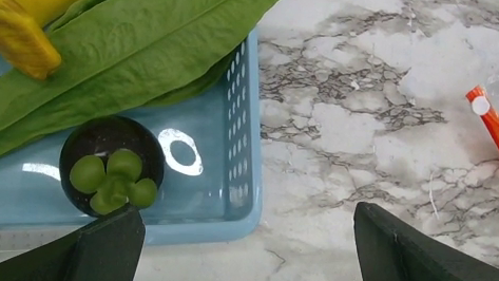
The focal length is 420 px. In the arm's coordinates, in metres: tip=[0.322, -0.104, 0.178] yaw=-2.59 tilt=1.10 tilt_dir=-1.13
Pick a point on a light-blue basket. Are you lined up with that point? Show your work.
Light-blue basket: pixel (208, 202)
Spot straight below the gripper: (220, 225)
Gap right in the picture ≈ -0.001 m
Gap up in the picture ≈ 0.022 m
Picture right, in the arm's axes = (cos(yaw), sin(yaw)) = (cos(-2.59), sin(-2.59)) = (-0.852, -0.524)
Picture up, in the arm's axes = (-sin(yaw), cos(yaw)) = (0.524, -0.852)
Move = gap right * picture right + gap up * picture up = -0.001 * (-0.852, -0.524) + 0.022 * (0.524, -0.852) = (0.012, -0.018) m
New position = tip + move = (0.322, -0.104) + (0.012, -0.018) = (0.334, -0.122) m
Distance to move = sqrt(0.012^2 + (-0.018)^2) = 0.022 m
Lined up (within 0.02 m)? 0.022 >= 0.02, so no
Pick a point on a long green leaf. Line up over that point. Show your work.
Long green leaf: pixel (148, 41)
Spot straight below the gripper: (220, 225)
Gap right in the picture ≈ -0.044 m
Gap up in the picture ≈ 0.107 m
Picture right, in the arm's axes = (cos(yaw), sin(yaw)) = (cos(-2.59), sin(-2.59)) = (-0.852, -0.524)
Picture up, in the arm's axes = (-sin(yaw), cos(yaw)) = (0.524, -0.852)
Move = gap right * picture right + gap up * picture up = -0.044 * (-0.852, -0.524) + 0.107 * (0.524, -0.852) = (0.094, -0.068) m
New position = tip + move = (0.322, -0.104) + (0.094, -0.068) = (0.416, -0.172) m
Distance to move = sqrt(0.094^2 + (-0.068)^2) = 0.116 m
Already lined up (within 0.02 m)? 0.116 >= 0.02, so no
